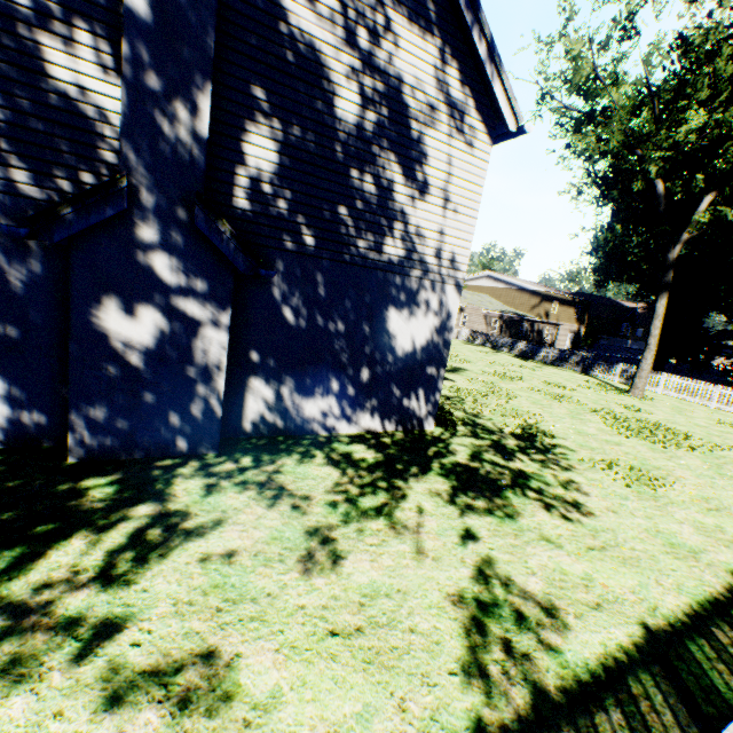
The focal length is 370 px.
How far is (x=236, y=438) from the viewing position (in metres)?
6.89

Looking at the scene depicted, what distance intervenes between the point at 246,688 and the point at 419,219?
24.7ft

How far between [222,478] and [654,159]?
849 inches

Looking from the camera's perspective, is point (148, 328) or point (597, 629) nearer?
point (597, 629)

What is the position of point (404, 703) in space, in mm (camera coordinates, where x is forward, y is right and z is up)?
(2830, 296, -2605)

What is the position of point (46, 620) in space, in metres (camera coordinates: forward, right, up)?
(3.01, -2.63, -2.08)

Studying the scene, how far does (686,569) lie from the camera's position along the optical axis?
5117 mm

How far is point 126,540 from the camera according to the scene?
3.99 meters

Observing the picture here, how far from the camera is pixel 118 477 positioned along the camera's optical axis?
5.09 metres

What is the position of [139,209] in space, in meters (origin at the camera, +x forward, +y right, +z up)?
(4.90, -3.04, 2.11)

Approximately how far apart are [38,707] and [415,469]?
5379 mm

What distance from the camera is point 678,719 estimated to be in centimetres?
305

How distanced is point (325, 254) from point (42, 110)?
418 centimetres

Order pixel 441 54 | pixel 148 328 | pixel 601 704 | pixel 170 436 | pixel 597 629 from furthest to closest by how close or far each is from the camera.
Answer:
pixel 441 54
pixel 170 436
pixel 148 328
pixel 597 629
pixel 601 704

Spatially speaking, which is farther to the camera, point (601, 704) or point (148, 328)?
point (148, 328)

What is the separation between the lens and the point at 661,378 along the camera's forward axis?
71.6 ft

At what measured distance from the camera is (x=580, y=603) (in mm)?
4168

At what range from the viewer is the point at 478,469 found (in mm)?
7281

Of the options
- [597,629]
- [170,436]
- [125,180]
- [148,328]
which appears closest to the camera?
[597,629]

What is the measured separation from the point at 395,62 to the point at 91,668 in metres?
8.96

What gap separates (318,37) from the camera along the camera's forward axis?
5906mm

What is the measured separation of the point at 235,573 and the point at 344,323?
4.74 m

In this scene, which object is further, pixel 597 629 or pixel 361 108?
pixel 361 108
